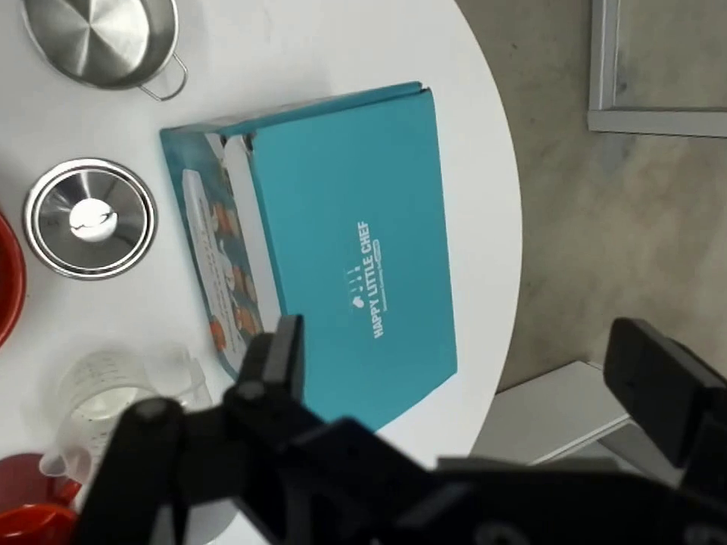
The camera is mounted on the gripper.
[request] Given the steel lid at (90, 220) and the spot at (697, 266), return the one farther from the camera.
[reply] the spot at (697, 266)
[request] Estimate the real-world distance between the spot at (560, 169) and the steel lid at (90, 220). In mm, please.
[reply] ~1659 mm
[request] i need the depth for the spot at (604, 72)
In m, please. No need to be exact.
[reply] ~1.79 m
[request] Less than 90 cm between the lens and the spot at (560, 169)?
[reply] no
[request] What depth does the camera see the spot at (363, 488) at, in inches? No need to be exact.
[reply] ~3 in
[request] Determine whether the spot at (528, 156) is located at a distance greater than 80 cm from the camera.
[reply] yes
